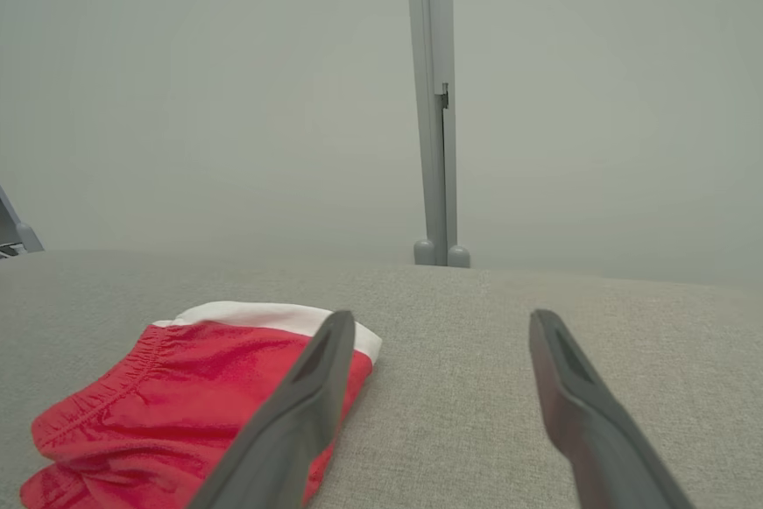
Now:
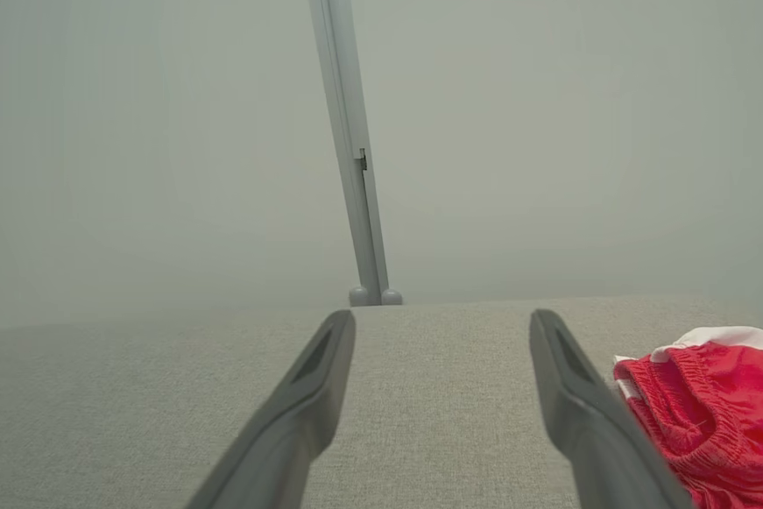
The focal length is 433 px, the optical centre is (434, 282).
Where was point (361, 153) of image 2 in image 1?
[443, 89]
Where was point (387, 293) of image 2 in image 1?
[455, 250]
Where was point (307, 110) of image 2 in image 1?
[386, 34]
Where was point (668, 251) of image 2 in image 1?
out of view
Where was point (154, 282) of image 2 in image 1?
[219, 214]
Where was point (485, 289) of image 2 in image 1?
[565, 256]
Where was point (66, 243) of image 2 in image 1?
[136, 167]
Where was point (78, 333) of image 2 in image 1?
[135, 263]
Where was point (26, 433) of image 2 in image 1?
[66, 371]
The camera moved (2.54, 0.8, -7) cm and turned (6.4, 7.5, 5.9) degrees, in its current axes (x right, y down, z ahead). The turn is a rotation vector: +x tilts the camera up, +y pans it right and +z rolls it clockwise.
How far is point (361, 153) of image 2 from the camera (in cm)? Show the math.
Match in image 1: (443, 89)
Lens distortion: small
Corrected for the turn = (443, 89) rotated by (-6.4, -7.5, -5.9) degrees = (370, 146)
Disparity in x = 370 - 361 = 9 px, too small to triangulate
Depth ~ 72.5 cm
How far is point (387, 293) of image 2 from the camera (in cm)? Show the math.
Match in image 1: (455, 250)
Lens distortion: small
Corrected for the turn = (455, 250) rotated by (-6.4, -7.5, -5.9) degrees = (397, 299)
Disparity in x = 397 - 387 = 10 px
Pixels from centre = 397 - 434 = -37 px
Depth = (focal length * move right - pixels from centre * move ahead) / disparity = (433 * 2.54 - (-37) * (-7)) / 10 = (1099.82 - 259) / 10 = 840.82 / 10 = 84.1 cm
